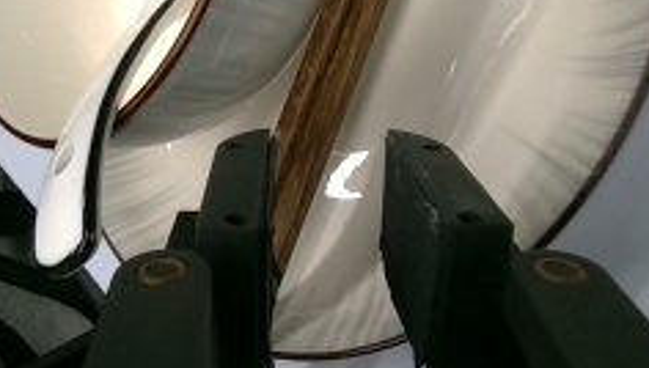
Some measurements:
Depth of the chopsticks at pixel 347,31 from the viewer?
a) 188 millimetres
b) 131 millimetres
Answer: b
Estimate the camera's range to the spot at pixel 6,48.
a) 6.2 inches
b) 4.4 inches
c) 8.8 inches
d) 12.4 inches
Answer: a
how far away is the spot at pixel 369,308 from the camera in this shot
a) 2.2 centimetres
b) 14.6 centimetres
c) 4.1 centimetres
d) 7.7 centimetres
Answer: b
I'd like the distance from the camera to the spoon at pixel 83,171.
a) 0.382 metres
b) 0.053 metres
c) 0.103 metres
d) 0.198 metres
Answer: c
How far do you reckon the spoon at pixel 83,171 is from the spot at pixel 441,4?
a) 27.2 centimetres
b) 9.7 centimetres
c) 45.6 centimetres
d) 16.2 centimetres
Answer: b
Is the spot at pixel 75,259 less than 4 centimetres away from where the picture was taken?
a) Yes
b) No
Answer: b
